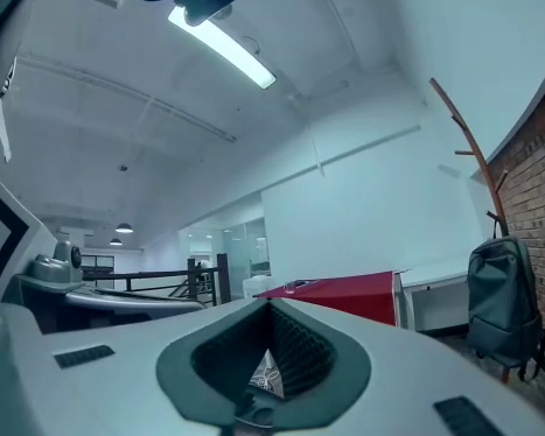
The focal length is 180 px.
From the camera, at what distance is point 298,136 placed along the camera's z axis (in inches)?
93.54

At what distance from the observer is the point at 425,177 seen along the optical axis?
4.682 feet

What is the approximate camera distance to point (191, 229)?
171.91 inches

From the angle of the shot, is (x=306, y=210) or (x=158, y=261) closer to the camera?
(x=306, y=210)

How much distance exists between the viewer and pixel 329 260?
2.018m

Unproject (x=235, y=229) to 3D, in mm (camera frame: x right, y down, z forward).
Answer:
(-793, 236, 3697)

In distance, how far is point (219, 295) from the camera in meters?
3.148

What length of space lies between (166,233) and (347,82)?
549.8cm

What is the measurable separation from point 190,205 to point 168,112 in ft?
7.466

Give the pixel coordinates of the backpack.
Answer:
[503,301]

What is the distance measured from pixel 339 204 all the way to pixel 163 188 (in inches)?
187.64

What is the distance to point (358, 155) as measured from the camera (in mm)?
1867

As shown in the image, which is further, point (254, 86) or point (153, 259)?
point (153, 259)

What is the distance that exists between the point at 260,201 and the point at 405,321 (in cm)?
257.0

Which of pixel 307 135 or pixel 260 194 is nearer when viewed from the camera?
pixel 307 135

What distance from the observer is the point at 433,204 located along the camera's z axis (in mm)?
1371

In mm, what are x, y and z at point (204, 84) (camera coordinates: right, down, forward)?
(-925, -1829, 1983)

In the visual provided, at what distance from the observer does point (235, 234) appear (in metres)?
3.687
